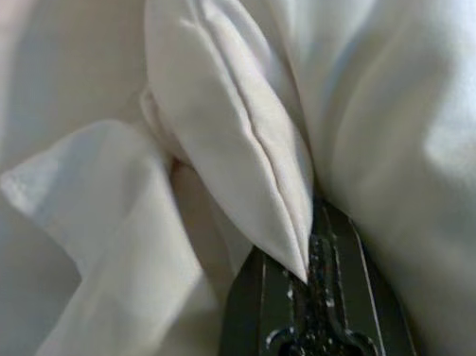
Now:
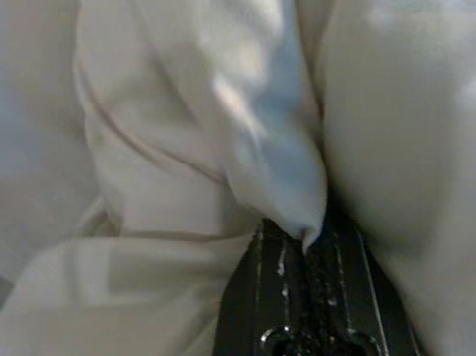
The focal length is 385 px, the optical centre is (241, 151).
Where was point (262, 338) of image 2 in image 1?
moved
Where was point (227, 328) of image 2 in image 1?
on the gripper
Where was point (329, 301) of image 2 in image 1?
on the gripper
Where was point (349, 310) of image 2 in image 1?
on the gripper
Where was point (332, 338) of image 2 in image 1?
on the gripper
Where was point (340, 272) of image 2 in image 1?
on the gripper
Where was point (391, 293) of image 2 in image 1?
on the gripper
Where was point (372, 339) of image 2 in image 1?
on the gripper
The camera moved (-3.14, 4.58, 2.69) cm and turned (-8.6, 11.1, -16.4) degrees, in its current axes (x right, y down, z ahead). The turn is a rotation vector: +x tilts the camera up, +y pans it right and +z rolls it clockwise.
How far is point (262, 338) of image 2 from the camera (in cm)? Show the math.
In image 1: it moved, so can't triangulate
Depth by eye ≈ 6.2 cm
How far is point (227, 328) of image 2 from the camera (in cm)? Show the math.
In image 1: it moves with the camera, so can't triangulate
Depth by eye ≈ 6.5 cm
